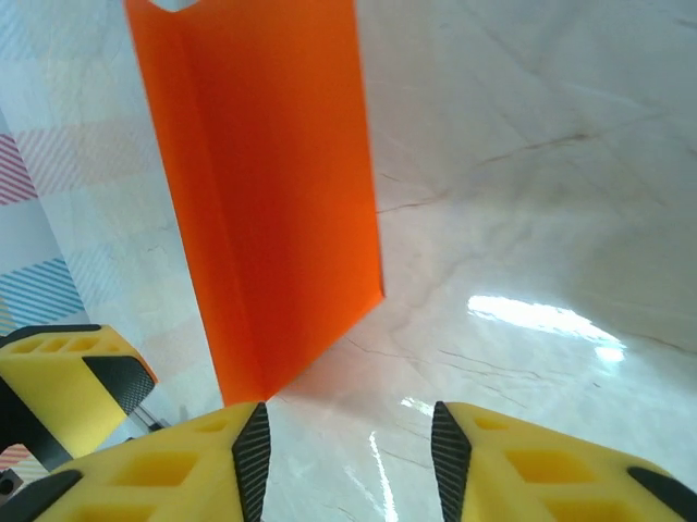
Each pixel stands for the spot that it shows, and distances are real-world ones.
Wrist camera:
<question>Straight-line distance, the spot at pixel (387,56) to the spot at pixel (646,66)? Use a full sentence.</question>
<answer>The distance from the spot at pixel (387,56) to the spot at pixel (646,66) is 0.059 metres.</answer>
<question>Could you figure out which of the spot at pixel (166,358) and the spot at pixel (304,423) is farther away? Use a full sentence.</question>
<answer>Between the spot at pixel (166,358) and the spot at pixel (304,423), the object deeper in the scene is the spot at pixel (166,358).</answer>
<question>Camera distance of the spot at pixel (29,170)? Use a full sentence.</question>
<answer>The depth of the spot at pixel (29,170) is 0.513 metres.</answer>
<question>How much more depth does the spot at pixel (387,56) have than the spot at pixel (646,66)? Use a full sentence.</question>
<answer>Along the optical axis, the spot at pixel (387,56) is offset behind the spot at pixel (646,66) by 0.036 metres.</answer>
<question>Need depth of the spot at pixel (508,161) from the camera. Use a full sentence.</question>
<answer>Measured from the camera, the spot at pixel (508,161) is 0.099 metres away.</answer>
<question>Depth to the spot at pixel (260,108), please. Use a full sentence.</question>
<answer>The picture puts the spot at pixel (260,108) at a depth of 0.153 metres.</answer>
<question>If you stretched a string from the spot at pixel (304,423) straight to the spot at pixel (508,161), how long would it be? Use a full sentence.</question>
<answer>Between the spot at pixel (304,423) and the spot at pixel (508,161), the distance is 0.177 metres.</answer>
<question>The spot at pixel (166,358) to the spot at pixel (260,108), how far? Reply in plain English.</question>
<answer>Straight-line distance, the spot at pixel (166,358) to the spot at pixel (260,108): 0.291 metres.</answer>
